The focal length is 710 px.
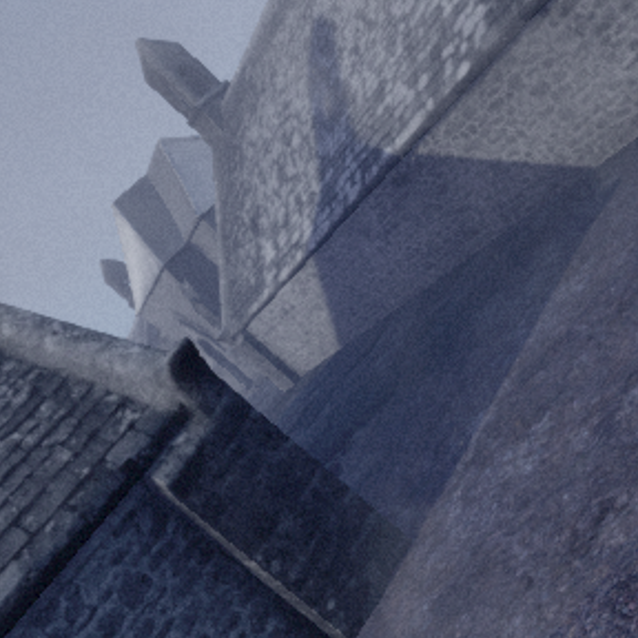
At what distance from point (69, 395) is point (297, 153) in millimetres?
14151

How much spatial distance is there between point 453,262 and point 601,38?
260 inches

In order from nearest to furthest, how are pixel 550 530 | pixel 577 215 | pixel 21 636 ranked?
1. pixel 550 530
2. pixel 21 636
3. pixel 577 215

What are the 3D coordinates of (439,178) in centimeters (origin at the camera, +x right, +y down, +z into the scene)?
(264, -302, 1549)

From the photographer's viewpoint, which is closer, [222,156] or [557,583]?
[557,583]

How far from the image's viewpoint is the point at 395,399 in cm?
1266

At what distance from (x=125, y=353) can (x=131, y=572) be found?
2325mm

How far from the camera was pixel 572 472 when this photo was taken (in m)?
6.00

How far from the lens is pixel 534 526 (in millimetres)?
5866

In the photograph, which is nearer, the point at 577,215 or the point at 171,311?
the point at 577,215

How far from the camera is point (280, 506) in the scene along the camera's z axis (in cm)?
717

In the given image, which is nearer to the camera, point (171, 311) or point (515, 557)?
point (515, 557)

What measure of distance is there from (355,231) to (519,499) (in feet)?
41.6

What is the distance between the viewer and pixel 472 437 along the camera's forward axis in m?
8.40

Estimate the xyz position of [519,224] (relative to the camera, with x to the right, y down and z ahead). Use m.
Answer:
(4.20, -1.93, 14.78)

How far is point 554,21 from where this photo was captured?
460 inches

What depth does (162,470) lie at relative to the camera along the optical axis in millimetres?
6975

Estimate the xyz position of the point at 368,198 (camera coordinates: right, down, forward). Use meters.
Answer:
(1.23, -2.89, 17.29)

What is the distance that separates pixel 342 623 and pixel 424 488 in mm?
2047

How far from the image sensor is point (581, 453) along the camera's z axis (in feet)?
20.1

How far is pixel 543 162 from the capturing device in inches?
538

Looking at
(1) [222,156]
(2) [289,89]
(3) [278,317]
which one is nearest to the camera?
(2) [289,89]

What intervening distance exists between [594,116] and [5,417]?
1050 centimetres
